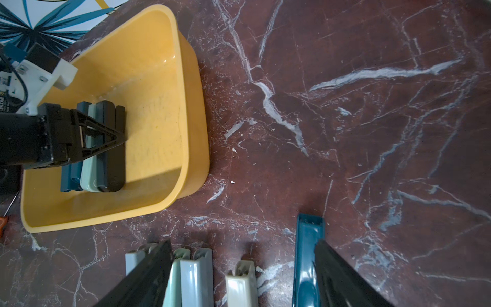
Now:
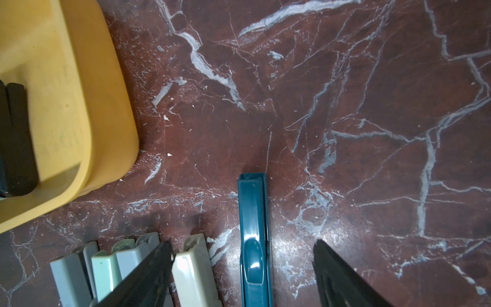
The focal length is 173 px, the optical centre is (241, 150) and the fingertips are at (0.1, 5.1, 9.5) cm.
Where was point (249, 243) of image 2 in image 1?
[305, 286]
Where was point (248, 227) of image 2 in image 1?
[306, 270]
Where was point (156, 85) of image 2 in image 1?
[230, 121]
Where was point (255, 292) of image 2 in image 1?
out of view
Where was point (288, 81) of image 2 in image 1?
[354, 136]
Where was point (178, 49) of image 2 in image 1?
[253, 95]
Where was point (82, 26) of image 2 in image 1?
[189, 76]
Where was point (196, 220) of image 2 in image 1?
[248, 247]
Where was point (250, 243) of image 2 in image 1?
[307, 286]
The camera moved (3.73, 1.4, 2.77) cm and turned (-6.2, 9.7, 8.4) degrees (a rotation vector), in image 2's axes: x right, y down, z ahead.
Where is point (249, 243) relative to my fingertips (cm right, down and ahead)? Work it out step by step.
Match in image 1: (305, 286)
Lens distortion: small
With the camera's turn undone = (305, 286) rotated by (6.2, -9.7, -8.4) degrees = (286, 245)
Shift in x = 286 - 249 = 37 px
Pixels from centre = 286 - 241 = 45 px
Depth = (focal length * move right - pixels from centre * move ahead) / shift = (173 * 3.73 - 45 * 2.77) / 37 = (645.29 - 124.65) / 37 = 520.64 / 37 = 14.1 cm
Right of the camera ~ 0.7 cm
Down from the camera ~ 7.1 cm
From the fingertips = (right, down, depth) - fingertips = (0.7, 7.1, 14.1) - (0.1, 5.1, 9.5) = (0.6, 2.0, 4.6) cm
Between the fingers? no
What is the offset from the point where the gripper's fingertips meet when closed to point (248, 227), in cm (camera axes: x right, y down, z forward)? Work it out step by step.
Match in image 1: (306, 270)
Lens distortion: small
With the camera's turn undone = (306, 270) rotated by (6.2, -9.7, -8.4) degrees = (285, 232)
Shift in x = 285 - 248 = 37 px
Pixels from centre = 285 - 241 = 44 px
Depth = (focal length * move right - pixels from centre * move ahead) / shift = (173 * 3.73 - 44 * 2.77) / 37 = (645.29 - 121.88) / 37 = 523.41 / 37 = 14.1 cm
Right of the camera ~ 0.6 cm
Down from the camera ~ 5.8 cm
From the fingertips = (right, down, depth) - fingertips = (0.6, 5.8, 14.1) - (0.1, 5.1, 9.5) = (0.5, 0.7, 4.6) cm
Between the fingers? no
